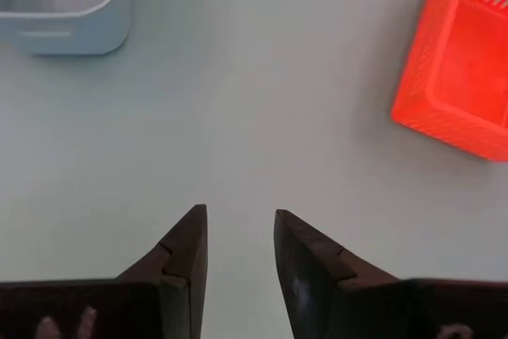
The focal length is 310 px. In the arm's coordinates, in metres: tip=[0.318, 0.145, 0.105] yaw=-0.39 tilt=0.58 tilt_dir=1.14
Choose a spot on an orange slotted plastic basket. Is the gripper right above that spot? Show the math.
Orange slotted plastic basket: at (453, 95)
Where the gripper would land: (224, 230)
Offset right in the image ≈ 0.183 m
Offset up in the image ≈ 0.107 m
Image right, in the arm's axes = (cos(yaw), sin(yaw)) = (cos(-0.39), sin(-0.39)) = (0.925, -0.380)
Image up, in the arm's axes = (-sin(yaw), cos(yaw)) = (0.380, 0.925)
Move = offset right * image right + offset up * image up = 0.183 * (0.925, -0.380) + 0.107 * (0.380, 0.925) = (0.210, 0.029) m
Goal = tip + move = (0.318, 0.145) + (0.210, 0.029) = (0.528, 0.174) m
Distance to move = sqrt(0.210^2 + 0.029^2) = 0.212 m
Lined up (within 0.02 m)? 0.212 >= 0.02, so no
